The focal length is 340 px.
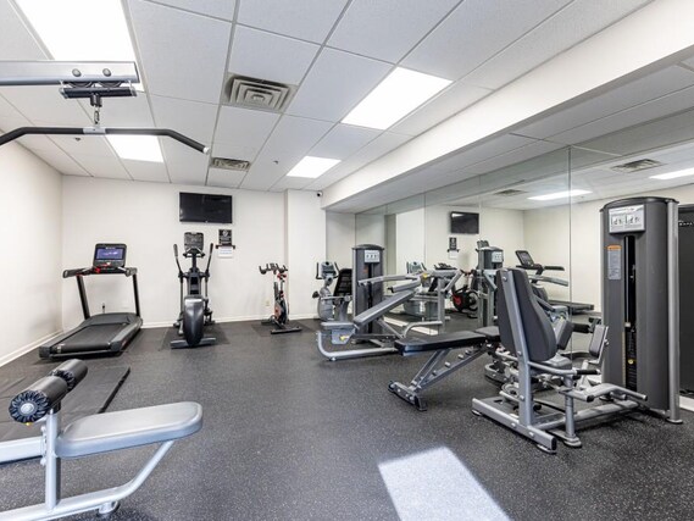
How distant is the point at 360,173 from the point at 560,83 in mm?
3439

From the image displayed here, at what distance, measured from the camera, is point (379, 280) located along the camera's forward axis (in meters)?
4.42

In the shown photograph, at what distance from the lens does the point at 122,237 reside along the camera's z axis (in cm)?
623

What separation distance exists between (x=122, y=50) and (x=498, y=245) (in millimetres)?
6649

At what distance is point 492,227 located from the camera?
7096 mm

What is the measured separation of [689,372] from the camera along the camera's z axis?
2909 millimetres

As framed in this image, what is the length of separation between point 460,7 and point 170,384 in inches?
155

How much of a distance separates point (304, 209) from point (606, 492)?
6.38 meters

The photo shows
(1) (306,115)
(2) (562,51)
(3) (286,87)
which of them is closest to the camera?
(2) (562,51)

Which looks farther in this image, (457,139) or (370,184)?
(370,184)

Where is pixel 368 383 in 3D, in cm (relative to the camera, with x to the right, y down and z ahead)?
(22, 125, 344)

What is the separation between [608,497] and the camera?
1.72m

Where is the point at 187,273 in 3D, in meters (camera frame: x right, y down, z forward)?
(-2.77, 0.23, 5.89)

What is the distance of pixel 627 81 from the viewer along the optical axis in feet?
7.28

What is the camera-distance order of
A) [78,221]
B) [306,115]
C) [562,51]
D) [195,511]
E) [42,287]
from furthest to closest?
[78,221]
[42,287]
[306,115]
[562,51]
[195,511]

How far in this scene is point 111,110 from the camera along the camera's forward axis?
337cm

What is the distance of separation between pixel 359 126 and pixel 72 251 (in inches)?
215

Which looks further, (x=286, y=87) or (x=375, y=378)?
(x=375, y=378)

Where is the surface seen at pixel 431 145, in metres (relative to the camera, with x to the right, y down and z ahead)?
(0.96, -1.31, 3.86)

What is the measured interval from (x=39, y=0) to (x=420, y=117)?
9.86 ft

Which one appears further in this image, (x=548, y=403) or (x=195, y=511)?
(x=548, y=403)

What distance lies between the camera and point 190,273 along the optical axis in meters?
5.87

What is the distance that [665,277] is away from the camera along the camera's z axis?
8.46 feet
